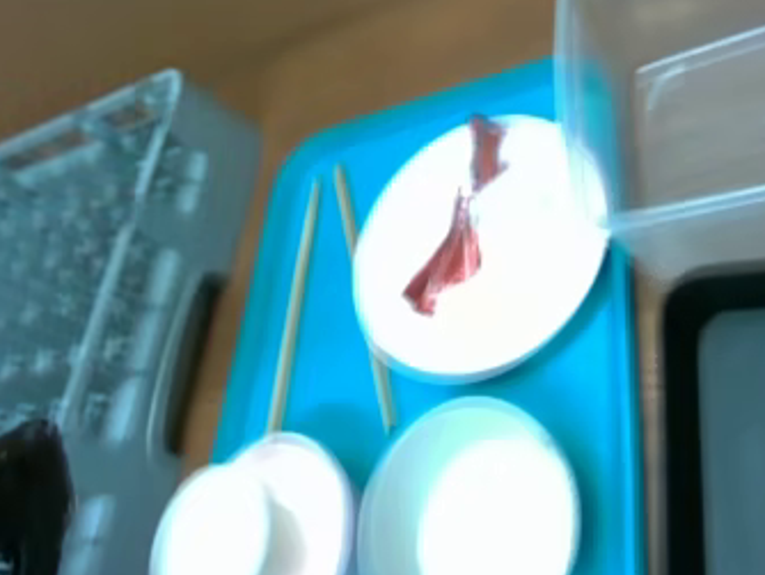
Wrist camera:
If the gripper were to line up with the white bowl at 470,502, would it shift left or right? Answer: right
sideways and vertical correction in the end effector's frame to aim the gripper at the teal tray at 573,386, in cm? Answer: right: 8.5; down: 20.6
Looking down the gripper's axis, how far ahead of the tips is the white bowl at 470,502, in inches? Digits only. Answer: 9.0
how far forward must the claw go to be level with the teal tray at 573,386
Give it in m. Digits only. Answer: 0.267
